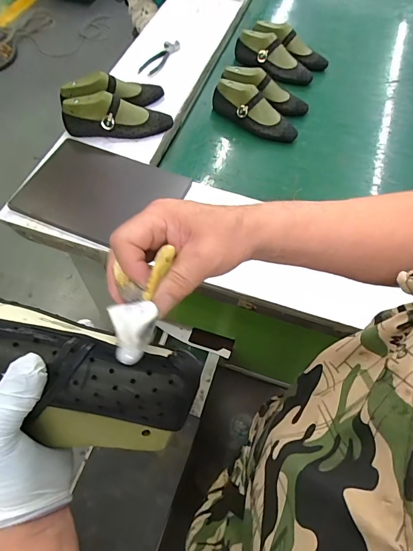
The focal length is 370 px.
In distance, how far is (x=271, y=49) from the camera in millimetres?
1115

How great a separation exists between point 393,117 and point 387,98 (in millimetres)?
71

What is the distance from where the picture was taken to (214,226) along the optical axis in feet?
0.94

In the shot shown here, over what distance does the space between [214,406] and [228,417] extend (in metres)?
0.06

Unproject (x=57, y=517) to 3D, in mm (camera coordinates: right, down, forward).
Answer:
(-115, 187, 286)

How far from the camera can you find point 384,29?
4.236 feet

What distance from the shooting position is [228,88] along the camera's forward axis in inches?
39.98

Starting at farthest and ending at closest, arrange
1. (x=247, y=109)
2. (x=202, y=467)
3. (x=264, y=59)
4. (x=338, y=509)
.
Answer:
(x=202, y=467)
(x=264, y=59)
(x=247, y=109)
(x=338, y=509)

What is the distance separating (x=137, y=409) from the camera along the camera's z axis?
289mm

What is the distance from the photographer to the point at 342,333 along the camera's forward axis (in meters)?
0.72

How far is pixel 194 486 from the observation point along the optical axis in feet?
4.15

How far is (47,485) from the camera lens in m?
0.28

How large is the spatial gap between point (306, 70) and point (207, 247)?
107.7 cm

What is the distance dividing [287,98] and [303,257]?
849 millimetres

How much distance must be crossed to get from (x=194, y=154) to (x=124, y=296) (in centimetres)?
74.7

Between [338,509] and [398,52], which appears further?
[398,52]

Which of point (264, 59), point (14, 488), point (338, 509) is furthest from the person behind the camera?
point (264, 59)

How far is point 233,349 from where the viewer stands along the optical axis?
114.7 cm

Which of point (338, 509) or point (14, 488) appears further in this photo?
point (14, 488)

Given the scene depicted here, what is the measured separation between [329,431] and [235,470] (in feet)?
2.33

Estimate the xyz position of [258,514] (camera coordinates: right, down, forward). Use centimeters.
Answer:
(3.7, 16.8, 26.0)

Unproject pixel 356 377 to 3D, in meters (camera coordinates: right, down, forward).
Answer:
(0.119, 0.081, 0.293)

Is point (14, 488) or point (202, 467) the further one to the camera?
point (202, 467)
